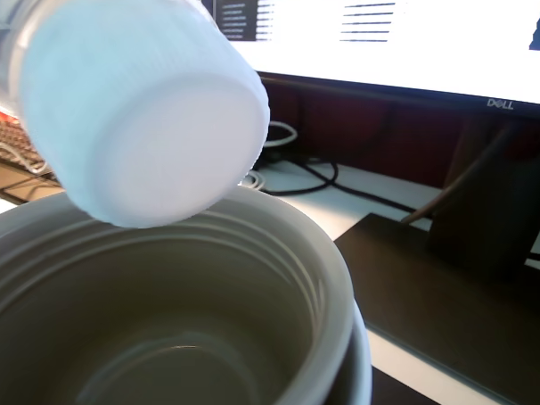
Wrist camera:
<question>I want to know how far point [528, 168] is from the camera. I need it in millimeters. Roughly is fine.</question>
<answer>222</answer>
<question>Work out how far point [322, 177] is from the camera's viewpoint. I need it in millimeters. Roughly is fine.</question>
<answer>456</answer>
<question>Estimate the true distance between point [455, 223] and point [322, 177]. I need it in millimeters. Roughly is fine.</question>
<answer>216</answer>
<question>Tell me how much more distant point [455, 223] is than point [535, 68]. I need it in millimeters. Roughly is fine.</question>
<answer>111</answer>
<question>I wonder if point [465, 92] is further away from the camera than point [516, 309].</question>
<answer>No.</answer>
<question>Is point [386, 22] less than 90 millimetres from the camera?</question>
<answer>No.</answer>
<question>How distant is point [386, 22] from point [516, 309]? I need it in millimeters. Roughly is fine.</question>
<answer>232</answer>
